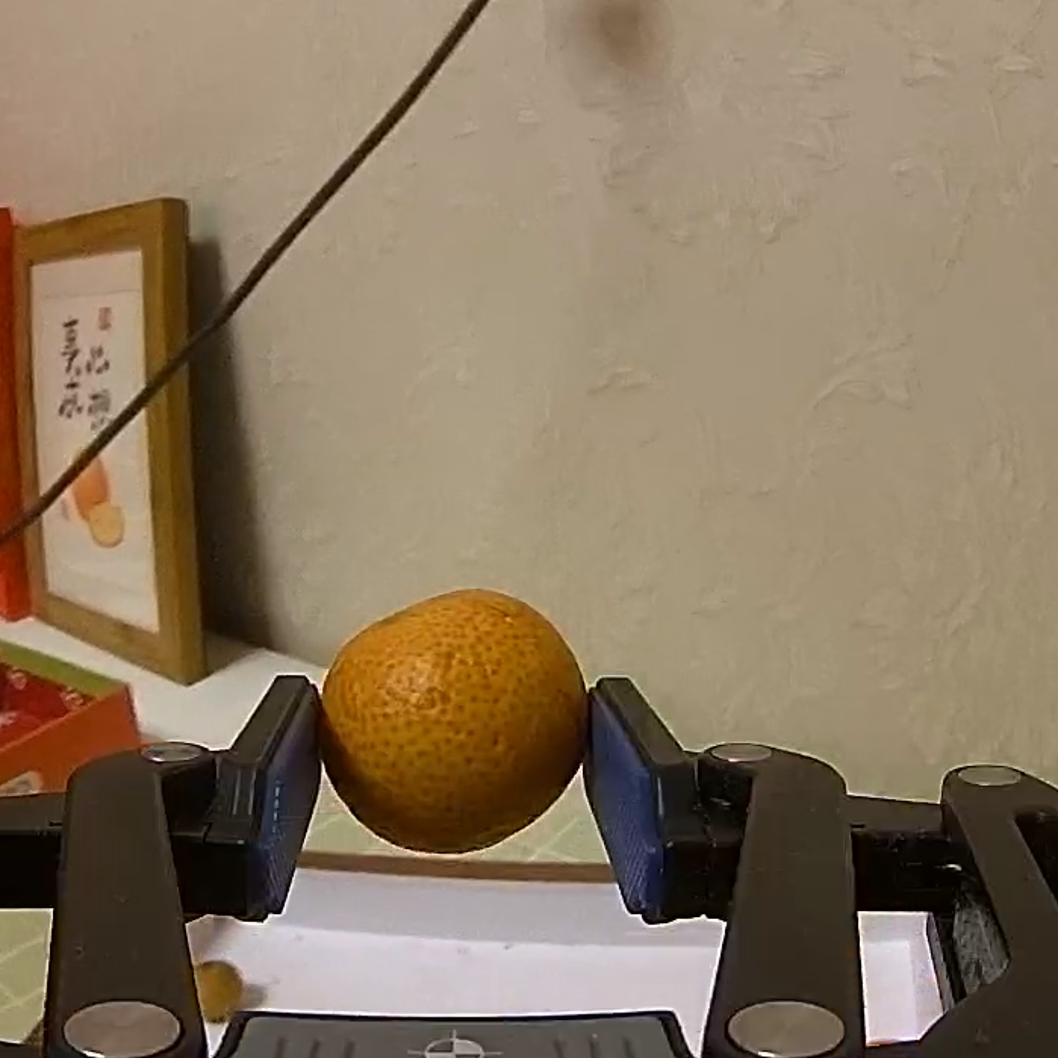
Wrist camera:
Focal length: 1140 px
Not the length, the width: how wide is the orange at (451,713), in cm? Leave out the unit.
3.2
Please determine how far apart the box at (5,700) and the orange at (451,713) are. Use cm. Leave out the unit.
71.4
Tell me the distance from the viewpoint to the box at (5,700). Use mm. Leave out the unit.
742
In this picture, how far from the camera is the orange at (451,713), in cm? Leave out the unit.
12.4
